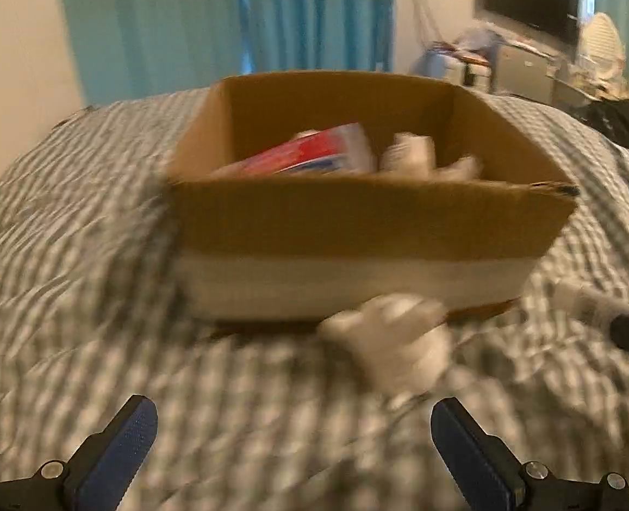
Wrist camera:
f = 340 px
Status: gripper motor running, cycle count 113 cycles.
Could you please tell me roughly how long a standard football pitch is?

A standard football pitch is roughly 105 metres long.

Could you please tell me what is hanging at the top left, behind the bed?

It is a blue-green curtain.

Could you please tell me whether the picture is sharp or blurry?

Rather blurry.

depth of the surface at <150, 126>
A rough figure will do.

Maybe 17 inches.

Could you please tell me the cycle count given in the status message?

The cycle count is 113 cycles.

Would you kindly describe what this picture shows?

An open cardboard box holding a few items sits on a checkered bedspread, with a crumpled white object in front of it and two gripper fingers at the bottom of the view.

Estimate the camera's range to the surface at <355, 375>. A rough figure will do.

Roughly 7 inches.

